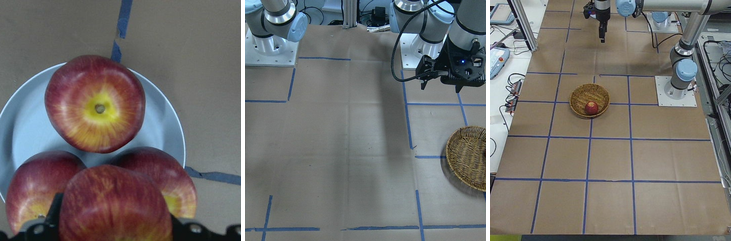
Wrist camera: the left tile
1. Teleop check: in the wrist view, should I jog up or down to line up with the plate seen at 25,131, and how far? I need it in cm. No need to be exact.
Move 4 centimetres up.
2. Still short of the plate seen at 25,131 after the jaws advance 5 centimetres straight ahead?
Yes.
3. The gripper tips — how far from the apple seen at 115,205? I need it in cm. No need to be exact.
The apple seen at 115,205 is 6 centimetres away.
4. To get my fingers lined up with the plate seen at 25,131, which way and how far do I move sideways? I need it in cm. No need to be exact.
I'd say 7 centimetres left.
